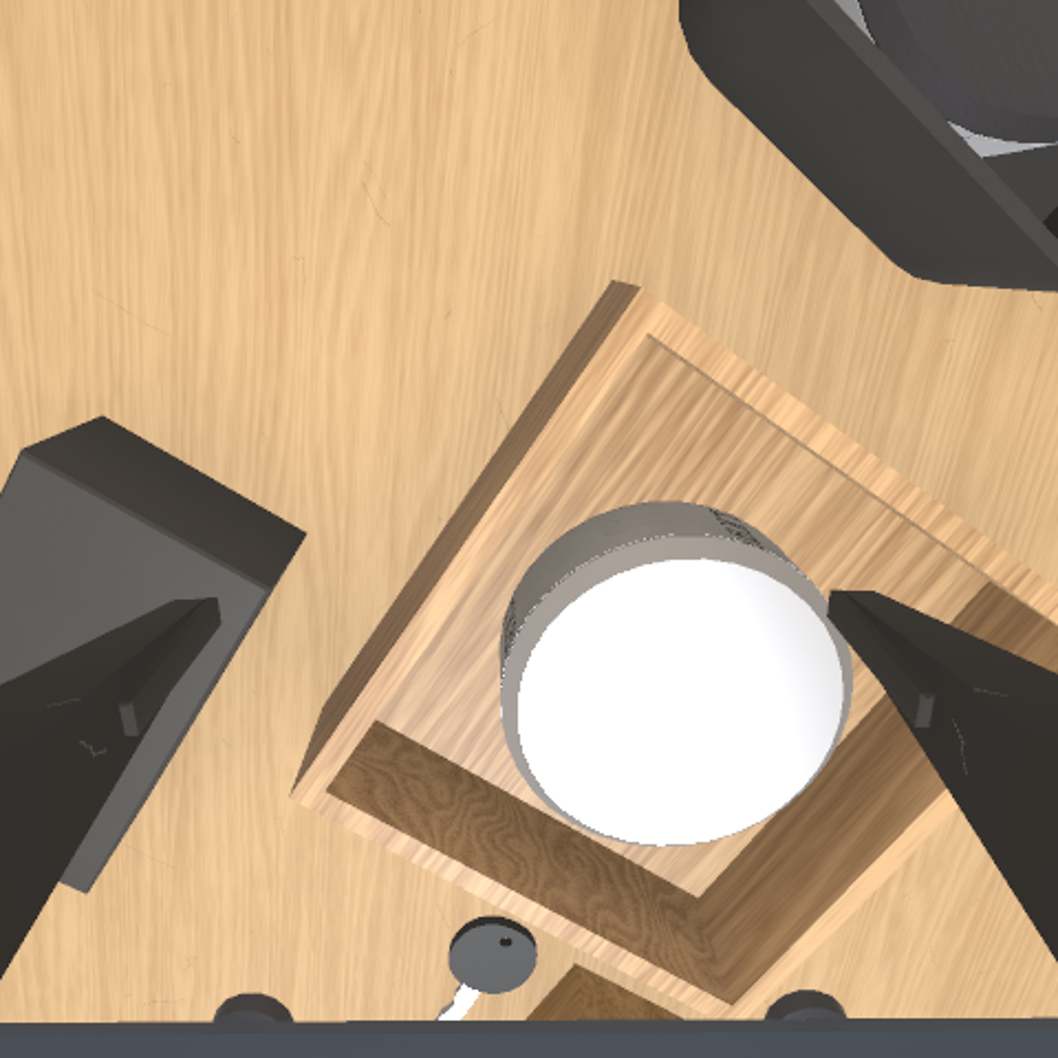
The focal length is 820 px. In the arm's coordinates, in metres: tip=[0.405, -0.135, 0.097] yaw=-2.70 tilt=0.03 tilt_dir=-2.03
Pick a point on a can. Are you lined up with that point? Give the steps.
Can: at (671, 675)
Spot straight below the gripper: (513, 494)
Offset right in the image ≈ 0.036 m
Offset up in the image ≈ -0.035 m
Image right, in the arm's axes = (cos(yaw), sin(yaw)) = (cos(-2.70), sin(-2.70)) = (-0.904, -0.427)
Image up, in the arm's axes = (-sin(yaw), cos(yaw)) = (0.427, -0.904)
Move = offset right × image right + offset up × image up = 0.036 × (-0.904, -0.427) + (-0.035) × (0.427, -0.904) = (-0.047, 0.016) m
New position = tip + move = (0.405, -0.135) + (-0.047, 0.016) = (0.358, -0.119) m
Length of the move = √((-0.047)² + 0.016²) = 0.050 m
Lined up (within 0.02 m)? 0.050 ≥ 0.02, so no
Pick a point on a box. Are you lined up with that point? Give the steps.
Box: at (91, 571)
Spot straight below the gripper: (513, 494)
Offset right in the image ≈ -0.093 m
Offset up in the image ≈ -0.005 m
Image right, in the arm's axes = (cos(yaw), sin(yaw)) = (cos(-2.70), sin(-2.70)) = (-0.904, -0.427)
Image up, in the arm's axes = (-sin(yaw), cos(yaw)) = (0.427, -0.904)
Move = offset right × image right + offset up × image up = -0.093 × (-0.904, -0.427) + (-0.005) × (0.427, -0.904) = (0.082, 0.044) m
New position = tip + move = (0.405, -0.135) + (0.082, 0.044) = (0.487, -0.091) m
Length of the move = √(0.082² + 0.044²) = 0.093 m
Lined up (within 0.02 m)? 0.093 ≥ 0.02, so no
